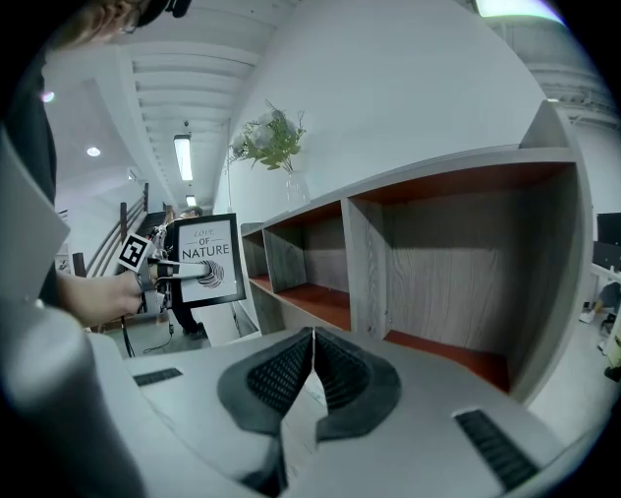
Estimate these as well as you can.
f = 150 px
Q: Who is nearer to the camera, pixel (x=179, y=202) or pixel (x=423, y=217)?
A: pixel (x=423, y=217)
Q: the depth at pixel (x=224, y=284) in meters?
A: 0.288 metres
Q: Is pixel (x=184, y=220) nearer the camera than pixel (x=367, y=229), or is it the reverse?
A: pixel (x=367, y=229)
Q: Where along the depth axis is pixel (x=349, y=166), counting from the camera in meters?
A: 0.316 metres
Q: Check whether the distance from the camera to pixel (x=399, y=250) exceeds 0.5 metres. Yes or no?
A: no
